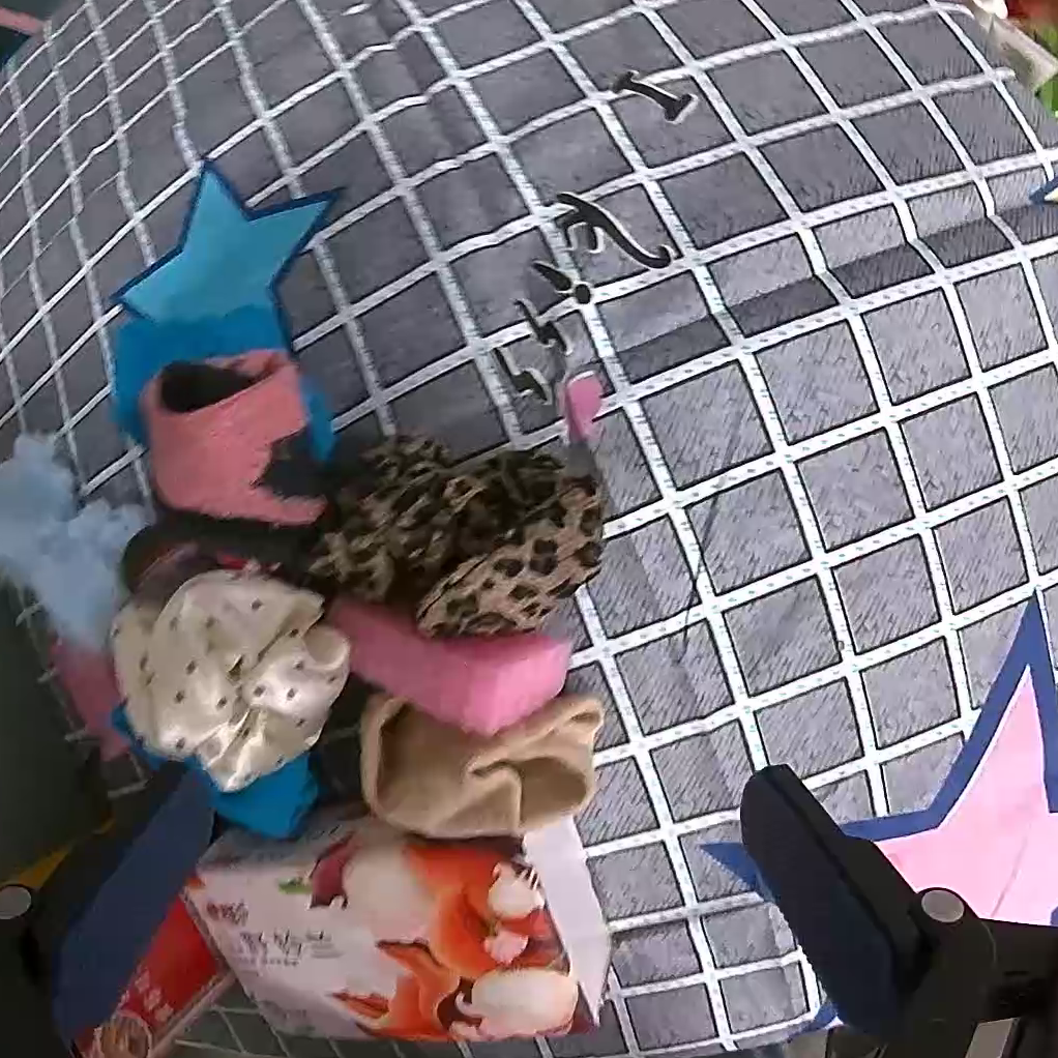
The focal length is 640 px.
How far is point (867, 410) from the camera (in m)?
0.18
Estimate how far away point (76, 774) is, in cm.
31.5
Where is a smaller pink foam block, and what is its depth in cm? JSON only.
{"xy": [479, 686], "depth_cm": 17.4}
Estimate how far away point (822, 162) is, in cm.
16.5
